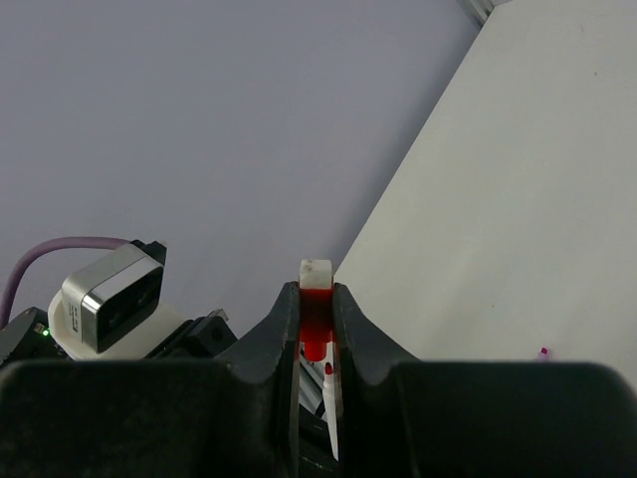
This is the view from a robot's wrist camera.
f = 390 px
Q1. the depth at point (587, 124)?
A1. Approximately 45.2 centimeters.

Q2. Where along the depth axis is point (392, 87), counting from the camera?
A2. 70.5 centimeters or so.

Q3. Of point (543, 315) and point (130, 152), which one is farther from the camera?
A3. Point (130, 152) is deeper.

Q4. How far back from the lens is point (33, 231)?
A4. Roughly 53.1 centimeters.

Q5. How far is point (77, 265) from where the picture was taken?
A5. Estimated at 56.2 centimeters.

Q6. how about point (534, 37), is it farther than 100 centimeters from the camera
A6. no

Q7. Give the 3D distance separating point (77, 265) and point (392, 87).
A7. 59.6 centimeters or so.

